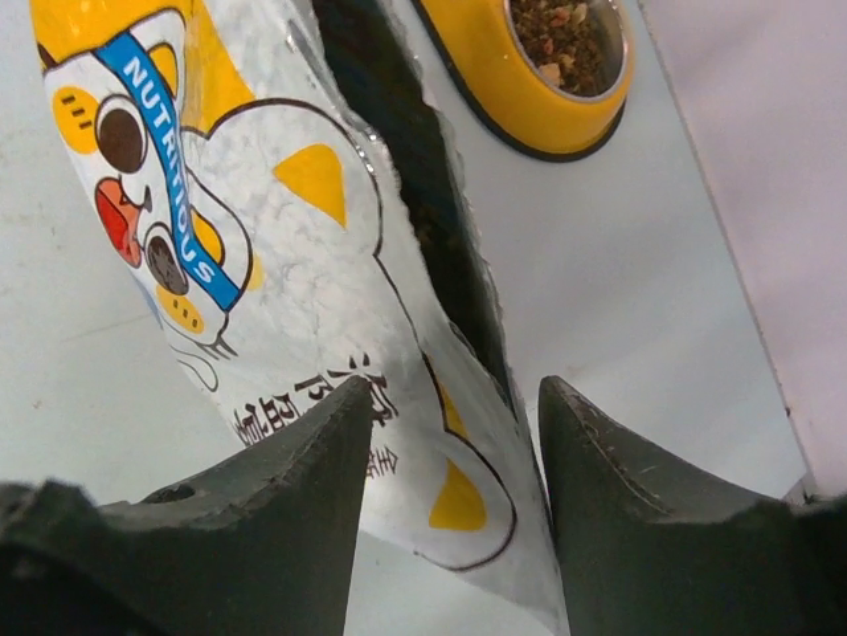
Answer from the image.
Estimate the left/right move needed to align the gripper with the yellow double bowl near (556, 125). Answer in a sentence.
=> The left/right gap between the gripper fingers and the yellow double bowl measures 3.5 in right.
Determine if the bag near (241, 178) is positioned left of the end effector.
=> Yes
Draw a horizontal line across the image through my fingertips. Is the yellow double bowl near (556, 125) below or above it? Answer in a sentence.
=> In the image, the yellow double bowl near (556, 125) is above the fingertips.
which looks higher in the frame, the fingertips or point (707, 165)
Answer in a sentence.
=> Point (707, 165) is higher in the frame.
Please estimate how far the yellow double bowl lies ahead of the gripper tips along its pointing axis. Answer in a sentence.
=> In the gripper's forward direction, the gap from the tips to the yellow double bowl measures 14.2 in.
